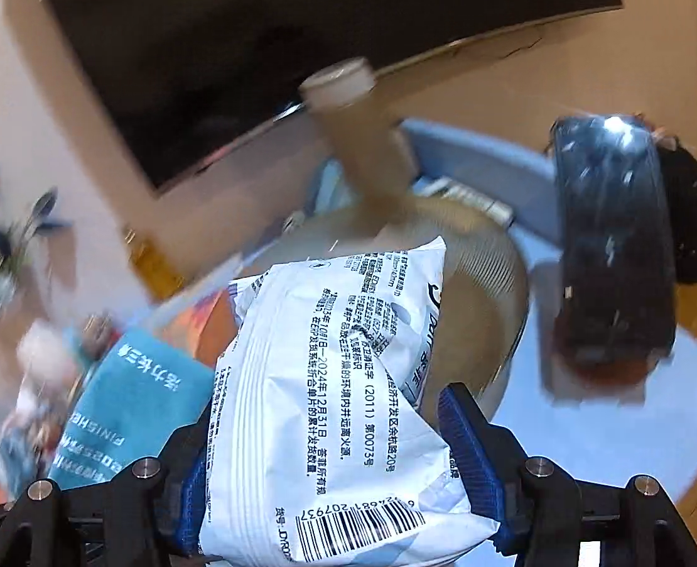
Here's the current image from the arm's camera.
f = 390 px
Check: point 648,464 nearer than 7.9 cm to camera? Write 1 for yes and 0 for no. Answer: 0
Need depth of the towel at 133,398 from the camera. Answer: Approx. 12.7 cm.
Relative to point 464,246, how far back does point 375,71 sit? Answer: Approx. 9.4 cm.
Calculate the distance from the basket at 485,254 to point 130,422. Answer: Approx. 29.4 cm.
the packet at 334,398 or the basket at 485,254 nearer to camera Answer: The packet.
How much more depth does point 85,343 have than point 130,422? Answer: Approx. 10.8 cm.
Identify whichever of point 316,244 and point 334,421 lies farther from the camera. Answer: Point 316,244.
